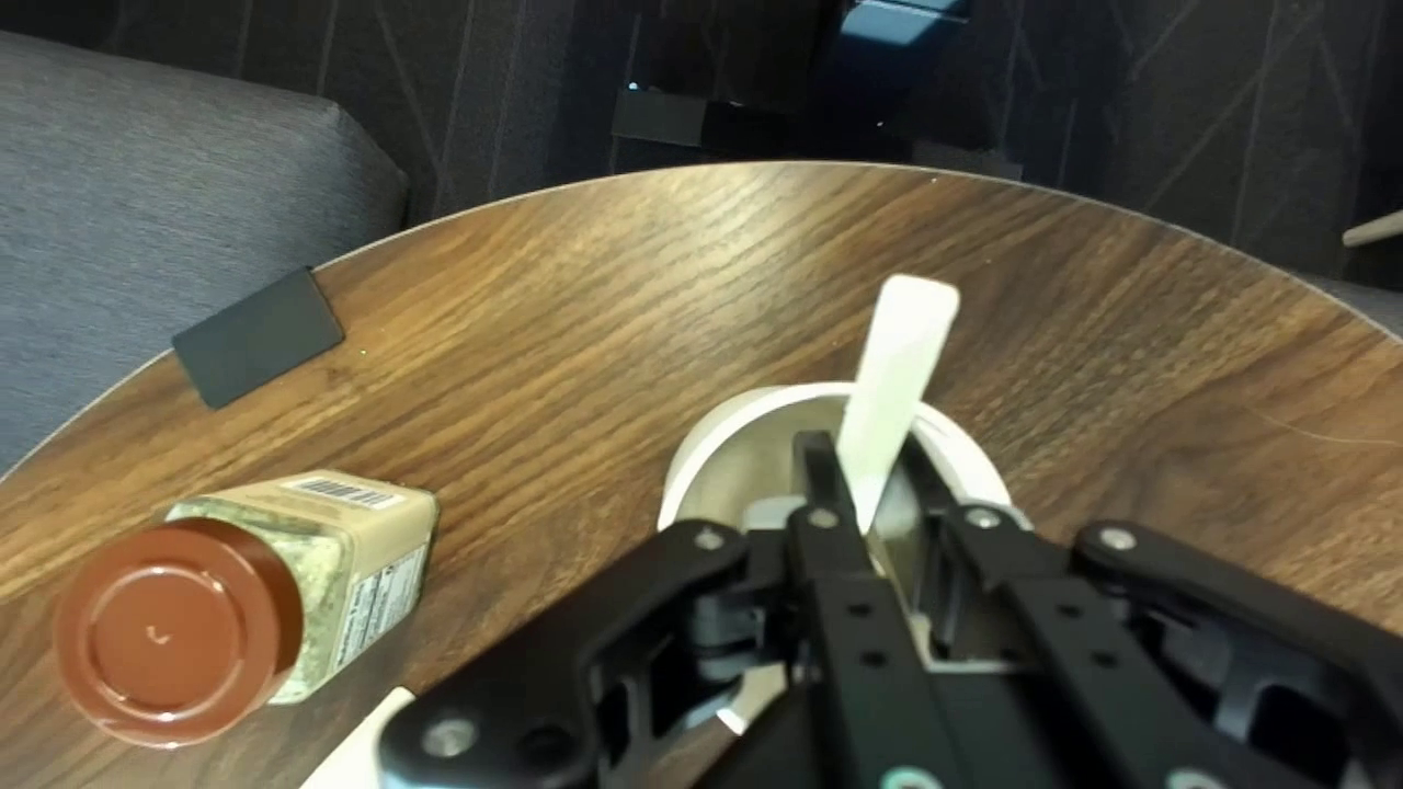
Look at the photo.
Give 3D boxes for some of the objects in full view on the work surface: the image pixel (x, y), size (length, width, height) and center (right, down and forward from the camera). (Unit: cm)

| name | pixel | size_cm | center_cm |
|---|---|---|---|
| spice jar | [246, 598] | [4.6, 4.4, 10.8] | [-10.6, 4.7, 21.4] |

